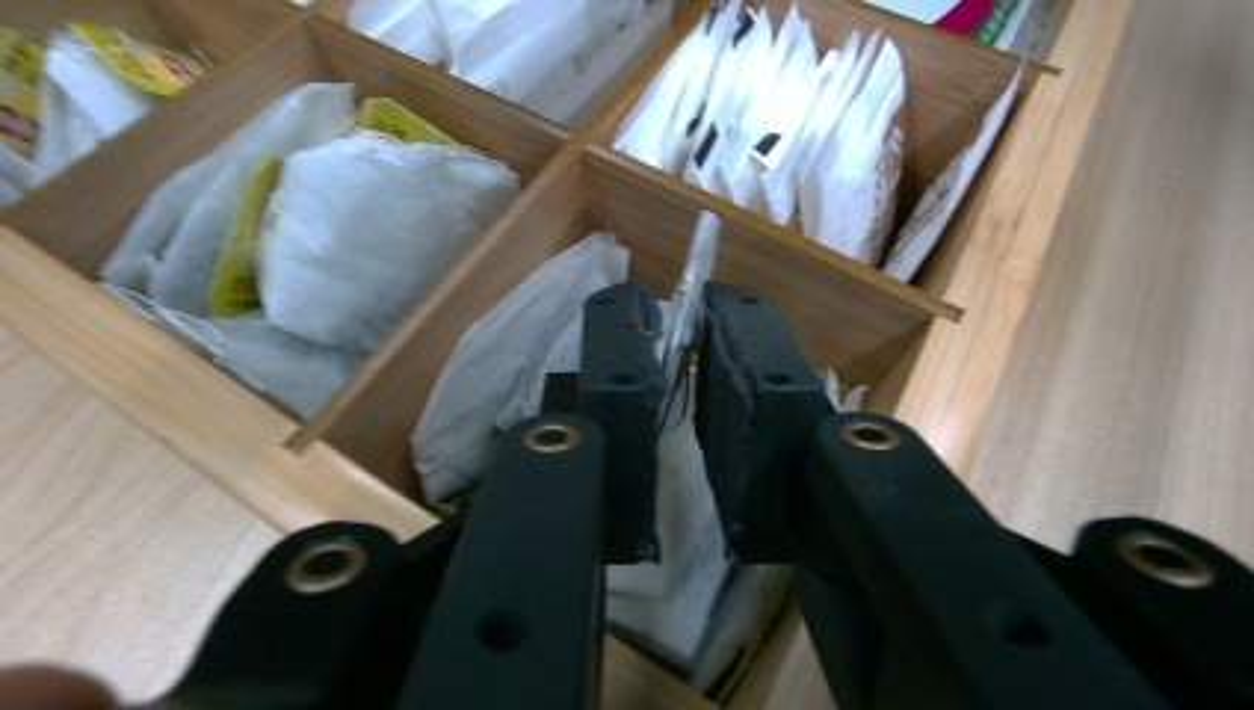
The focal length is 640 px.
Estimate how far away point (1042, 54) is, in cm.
13.8
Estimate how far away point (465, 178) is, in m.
0.12
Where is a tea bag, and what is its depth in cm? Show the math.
Position in the image: (385, 205)
Opposite edges: (271, 317), (435, 146)
Size in pixels = sqrt((435 - 271)**2 + (317 - 146)**2) = 237 px
Actual size ~ 4.5 cm
Distance from the camera = focal length * actual size / size in pixels = 640 * 4.5 / 237 = 12.2 cm
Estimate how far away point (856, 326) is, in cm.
11.1
